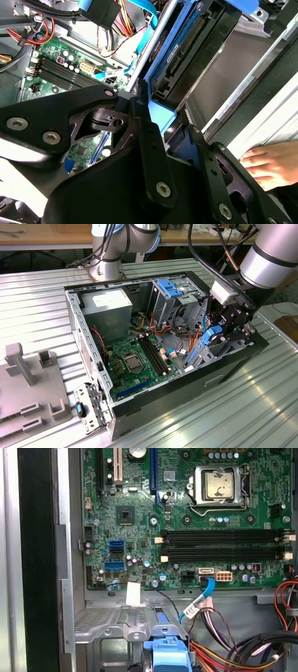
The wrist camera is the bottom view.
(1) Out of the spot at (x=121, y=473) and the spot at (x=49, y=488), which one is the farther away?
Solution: The farther one is the spot at (x=121, y=473).
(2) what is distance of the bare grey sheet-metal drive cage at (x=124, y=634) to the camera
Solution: That's 16.5 cm.
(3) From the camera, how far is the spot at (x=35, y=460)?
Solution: Approximately 14.7 cm.
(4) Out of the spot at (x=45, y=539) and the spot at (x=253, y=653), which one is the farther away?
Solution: The spot at (x=253, y=653) is deeper.
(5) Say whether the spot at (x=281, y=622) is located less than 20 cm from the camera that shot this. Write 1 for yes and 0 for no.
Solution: 0
